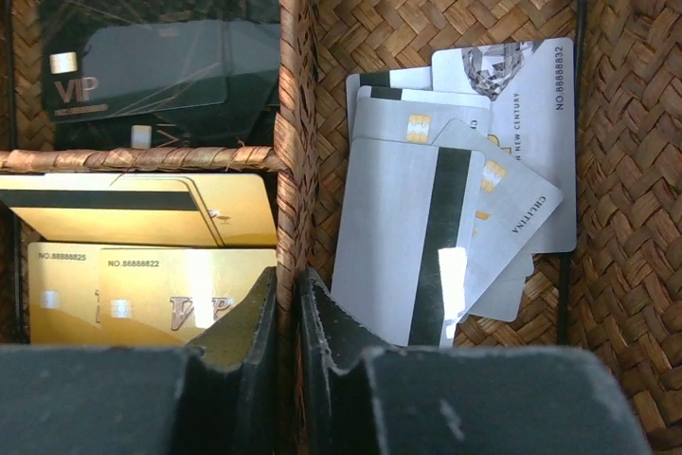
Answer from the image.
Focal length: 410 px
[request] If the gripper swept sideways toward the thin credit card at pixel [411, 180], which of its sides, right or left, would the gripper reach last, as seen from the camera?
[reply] Right.
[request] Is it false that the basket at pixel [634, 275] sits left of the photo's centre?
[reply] Yes.
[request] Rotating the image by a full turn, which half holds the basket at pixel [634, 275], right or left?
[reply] Right.
